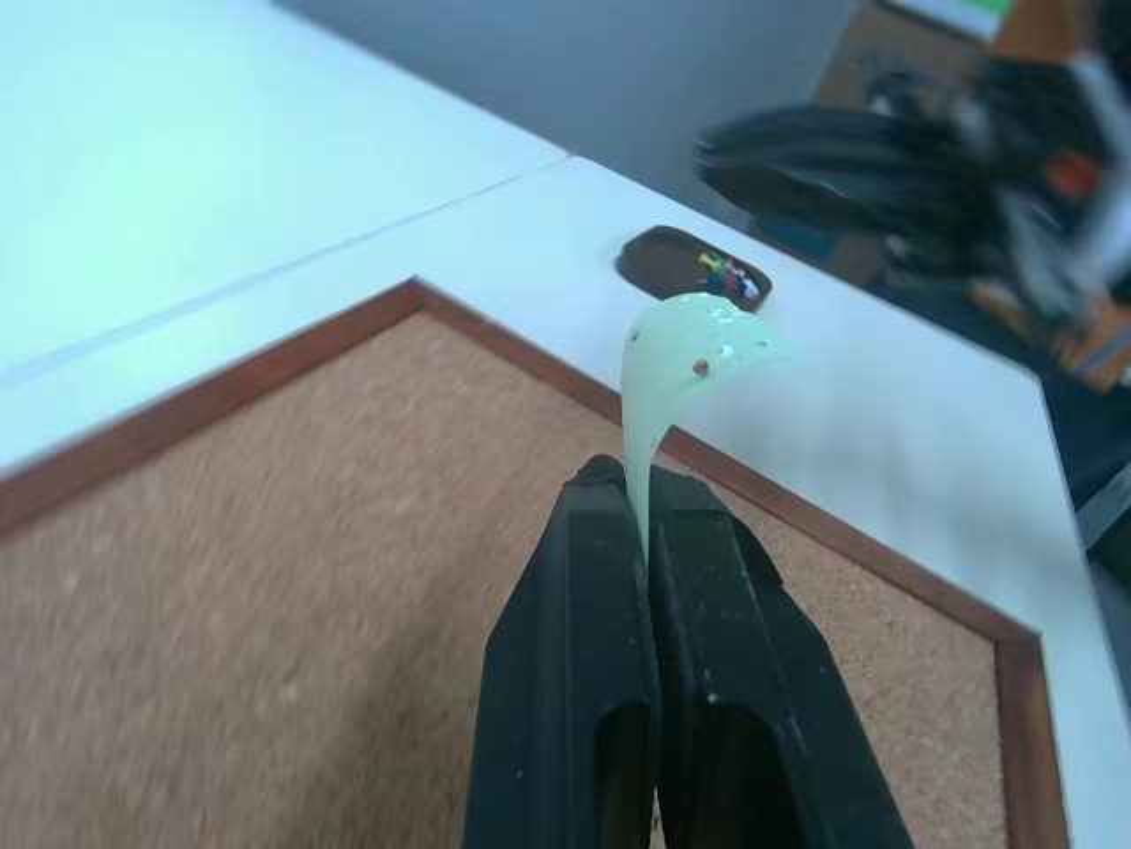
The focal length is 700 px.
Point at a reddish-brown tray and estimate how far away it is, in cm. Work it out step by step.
Location: (693, 269)
Endpoints: (627, 243), (757, 307)
Span in pixels = sqrt((757 - 627)^2 + (307 - 243)^2) = 145 px
Real span: about 9.1 cm
Depth = focal length * real span / span in pixels = 700 * 9.1 / 145 = 43.9 cm
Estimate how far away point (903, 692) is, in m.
0.220
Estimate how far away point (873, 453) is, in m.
0.353
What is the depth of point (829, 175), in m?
0.183
